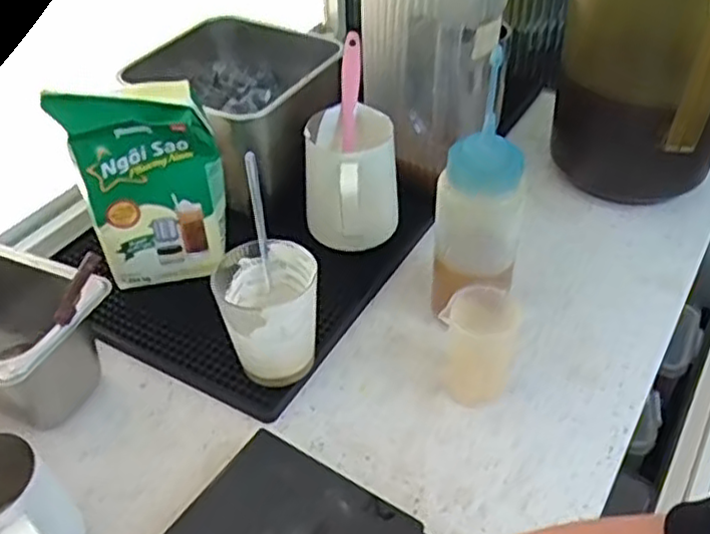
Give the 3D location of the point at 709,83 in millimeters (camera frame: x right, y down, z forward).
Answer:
(300, -155, 606)

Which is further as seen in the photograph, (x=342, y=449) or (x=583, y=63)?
(x=583, y=63)

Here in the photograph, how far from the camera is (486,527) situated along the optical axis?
47.8 cm

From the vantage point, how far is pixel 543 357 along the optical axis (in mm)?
577

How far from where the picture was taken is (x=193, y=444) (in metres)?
0.53

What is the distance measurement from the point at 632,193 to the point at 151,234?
514mm

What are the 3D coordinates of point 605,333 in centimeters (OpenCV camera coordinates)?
(20.9, 5.6, 59.6)

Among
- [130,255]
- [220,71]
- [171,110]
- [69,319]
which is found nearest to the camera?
[69,319]

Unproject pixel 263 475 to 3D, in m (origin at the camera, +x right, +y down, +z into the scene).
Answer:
(-0.061, 0.139, 0.476)

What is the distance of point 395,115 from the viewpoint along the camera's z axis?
0.68 metres

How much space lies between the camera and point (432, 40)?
1.999 ft

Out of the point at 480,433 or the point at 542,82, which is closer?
the point at 480,433

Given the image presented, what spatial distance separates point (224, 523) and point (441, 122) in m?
0.40

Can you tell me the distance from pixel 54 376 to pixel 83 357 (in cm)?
2.4

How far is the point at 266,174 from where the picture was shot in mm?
694

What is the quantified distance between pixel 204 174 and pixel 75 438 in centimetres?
22.9

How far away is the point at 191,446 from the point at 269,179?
0.28m

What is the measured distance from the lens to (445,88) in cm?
65.2

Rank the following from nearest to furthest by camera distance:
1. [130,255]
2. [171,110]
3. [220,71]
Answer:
[171,110], [130,255], [220,71]

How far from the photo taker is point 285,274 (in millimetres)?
557

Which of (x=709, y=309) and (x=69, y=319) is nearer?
(x=69, y=319)

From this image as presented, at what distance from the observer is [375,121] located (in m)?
0.64

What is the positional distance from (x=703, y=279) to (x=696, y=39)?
1.235ft
